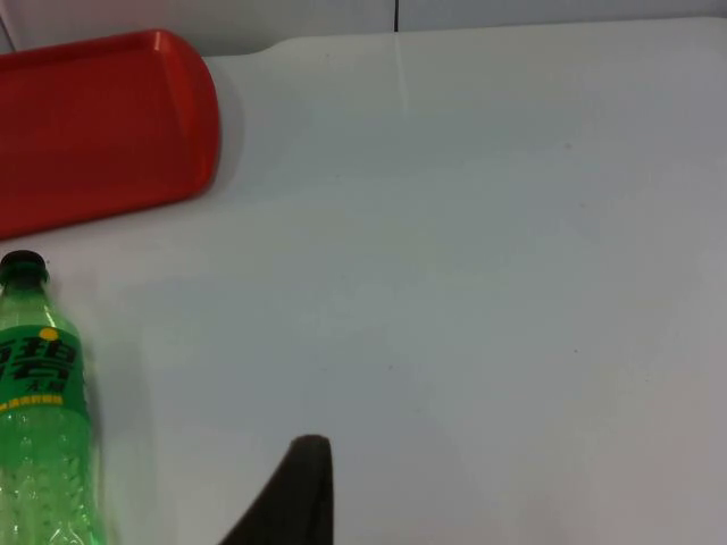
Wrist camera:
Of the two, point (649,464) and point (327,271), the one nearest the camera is point (649,464).
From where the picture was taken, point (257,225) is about 557 mm away.
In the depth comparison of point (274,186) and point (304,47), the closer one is point (274,186).
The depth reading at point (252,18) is 717 mm.
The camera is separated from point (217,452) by 429 mm.
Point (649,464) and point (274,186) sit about 355 mm from each other.
